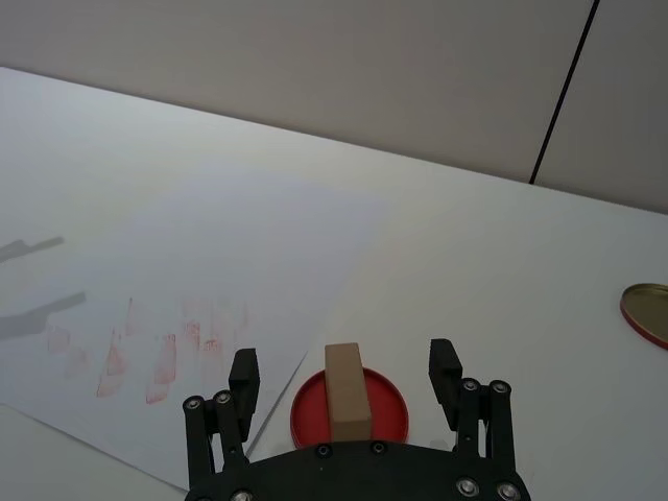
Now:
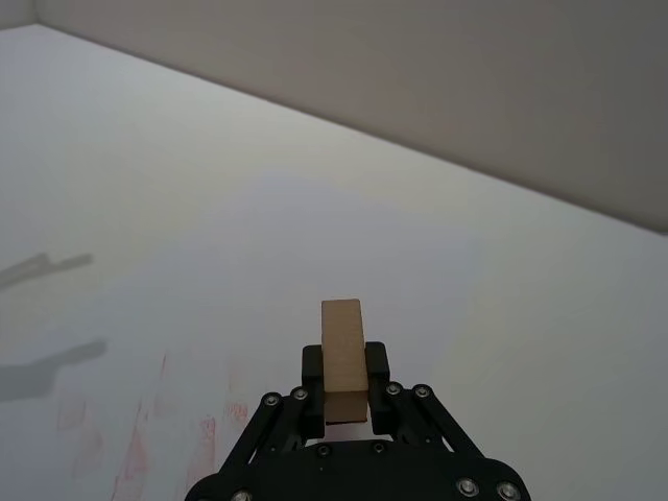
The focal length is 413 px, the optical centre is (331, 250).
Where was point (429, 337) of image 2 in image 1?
[339, 270]
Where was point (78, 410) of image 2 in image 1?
[65, 338]
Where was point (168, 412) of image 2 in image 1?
[137, 333]
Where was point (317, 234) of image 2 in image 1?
[251, 209]
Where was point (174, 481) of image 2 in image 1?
[146, 373]
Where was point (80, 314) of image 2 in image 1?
[58, 277]
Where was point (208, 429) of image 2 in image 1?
[169, 340]
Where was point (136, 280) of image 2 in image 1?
[102, 251]
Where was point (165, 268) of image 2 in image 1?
[126, 241]
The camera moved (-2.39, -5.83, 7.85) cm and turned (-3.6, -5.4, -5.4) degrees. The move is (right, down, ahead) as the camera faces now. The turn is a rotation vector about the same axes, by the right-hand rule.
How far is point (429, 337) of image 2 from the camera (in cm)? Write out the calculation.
Match in image 1: (339, 270)
Lens distortion: small
Corrected for the turn = (339, 270) rotated by (3.6, 5.4, 5.4) degrees = (377, 247)
Parallax in y = 247 - 337 = -90 px
Pixels from centre = 247 - 250 = -3 px
Depth = (focal length × move down - pixels from centre × move ahead) / parallax = (413 × (-5.83) - (-3) × 7.85) / (-90) = (-2407.79 - (-23.55)) / (-90) = -2384.24 / (-90) = 26.5 cm
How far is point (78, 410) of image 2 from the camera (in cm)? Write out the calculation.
Match in image 1: (65, 338)
Lens distortion: small
Corrected for the turn = (65, 338) rotated by (3.6, 5.4, 5.4) degrees = (114, 285)
Parallax in y = 285 - 410 = -125 px
Pixels from centre = 285 - 250 = 35 px
Depth = (focal length × move down - pixels from centre × move ahead) / parallax = (413 × (-5.83) - 35 × 7.85) / (-125) = (-2407.79 - 274.75) / (-125) = -2682.54 / (-125) = 21.5 cm
